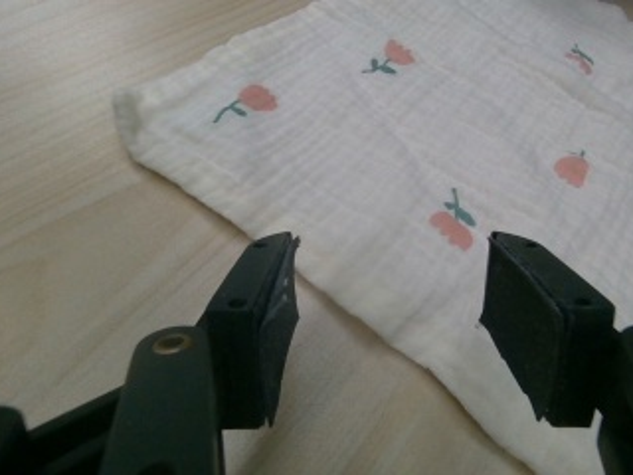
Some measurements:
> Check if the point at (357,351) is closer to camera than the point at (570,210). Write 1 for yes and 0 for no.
1
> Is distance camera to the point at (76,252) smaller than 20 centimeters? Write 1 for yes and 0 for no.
1
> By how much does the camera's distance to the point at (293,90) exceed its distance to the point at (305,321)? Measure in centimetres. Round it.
5 centimeters
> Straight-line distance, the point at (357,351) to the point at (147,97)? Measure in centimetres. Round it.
13 centimeters
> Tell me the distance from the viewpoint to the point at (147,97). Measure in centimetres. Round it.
18 centimeters
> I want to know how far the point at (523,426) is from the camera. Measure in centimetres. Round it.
13 centimeters
